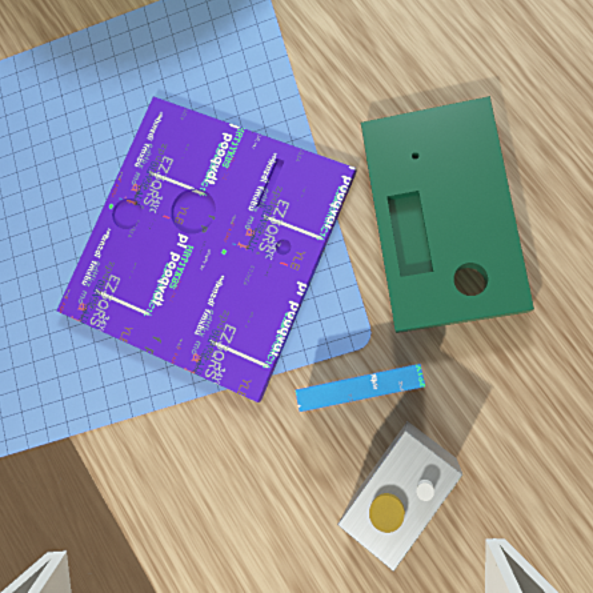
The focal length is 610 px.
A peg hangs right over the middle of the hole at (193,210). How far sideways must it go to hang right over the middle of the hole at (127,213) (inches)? 2 inches
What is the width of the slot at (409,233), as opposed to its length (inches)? 1 inch
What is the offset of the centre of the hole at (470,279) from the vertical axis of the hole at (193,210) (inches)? 8 inches
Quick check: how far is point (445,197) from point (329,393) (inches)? 6 inches
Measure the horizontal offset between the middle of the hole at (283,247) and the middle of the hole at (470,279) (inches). 5 inches
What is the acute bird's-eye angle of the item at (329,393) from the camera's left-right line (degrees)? 11°
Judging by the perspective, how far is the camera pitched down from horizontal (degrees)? 77°
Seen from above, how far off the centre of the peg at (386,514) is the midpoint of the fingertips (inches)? 2 inches
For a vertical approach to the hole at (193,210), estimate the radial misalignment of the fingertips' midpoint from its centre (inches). 8 inches
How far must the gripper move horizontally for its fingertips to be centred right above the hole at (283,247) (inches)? 6 inches
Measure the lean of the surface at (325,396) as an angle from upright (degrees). 90°
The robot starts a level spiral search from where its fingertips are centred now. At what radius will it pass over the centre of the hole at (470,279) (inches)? 5 inches
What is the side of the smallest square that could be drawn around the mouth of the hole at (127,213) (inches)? 1 inch
